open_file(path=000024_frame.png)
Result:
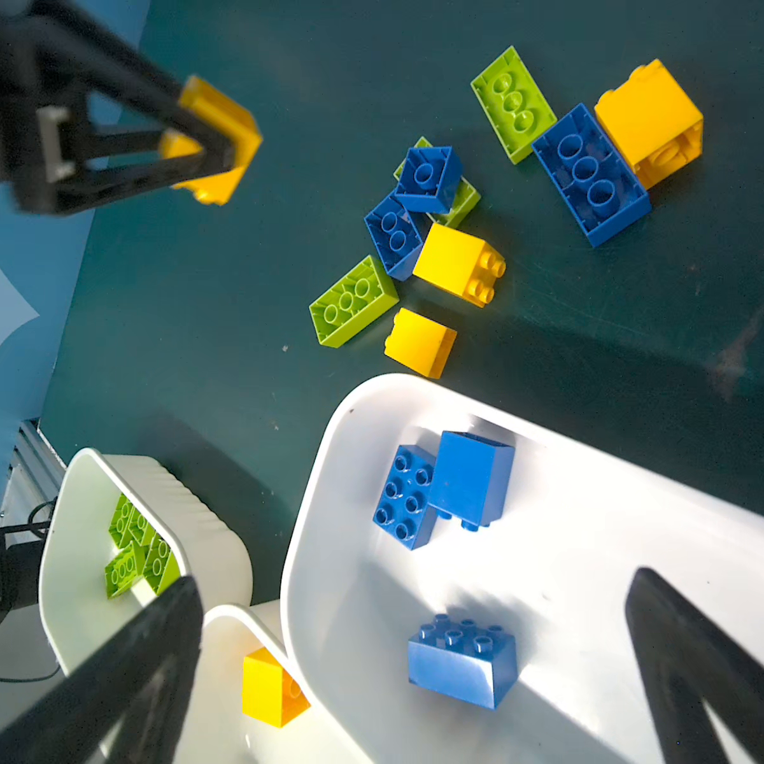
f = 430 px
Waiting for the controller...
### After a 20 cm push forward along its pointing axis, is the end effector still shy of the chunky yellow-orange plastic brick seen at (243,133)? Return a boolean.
false

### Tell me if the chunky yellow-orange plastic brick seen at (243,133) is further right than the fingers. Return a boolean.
false

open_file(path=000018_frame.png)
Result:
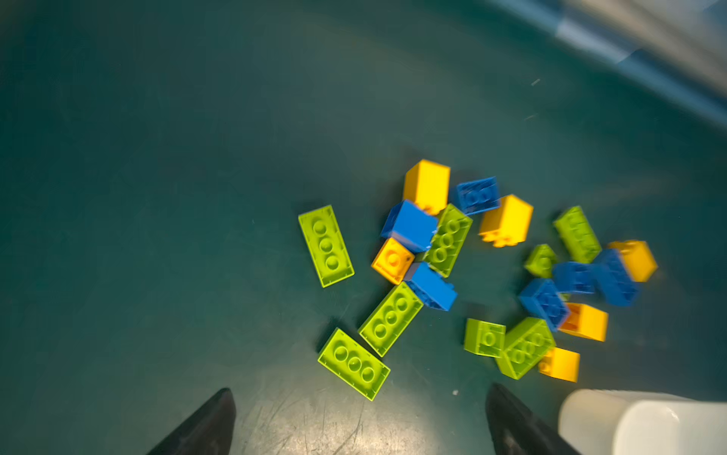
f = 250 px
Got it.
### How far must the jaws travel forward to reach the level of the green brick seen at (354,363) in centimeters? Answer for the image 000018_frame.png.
10 cm

